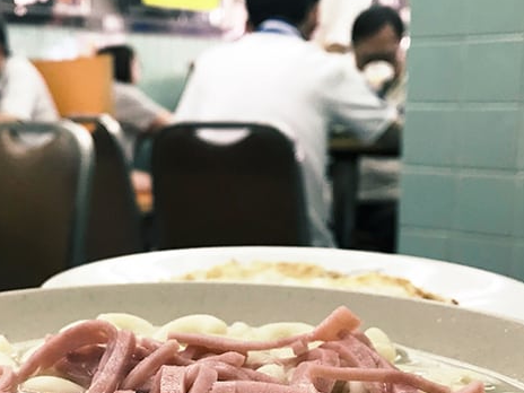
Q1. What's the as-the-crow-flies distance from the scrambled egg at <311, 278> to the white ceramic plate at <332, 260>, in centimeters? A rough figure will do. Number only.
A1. 3

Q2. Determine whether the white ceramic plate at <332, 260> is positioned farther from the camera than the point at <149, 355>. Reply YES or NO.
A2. YES

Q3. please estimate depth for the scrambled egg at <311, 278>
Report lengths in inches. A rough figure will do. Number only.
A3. 20

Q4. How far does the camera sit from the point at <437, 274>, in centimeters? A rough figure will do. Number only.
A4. 50

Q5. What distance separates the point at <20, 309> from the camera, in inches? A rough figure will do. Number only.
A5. 16

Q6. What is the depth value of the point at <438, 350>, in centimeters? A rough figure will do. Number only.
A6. 39

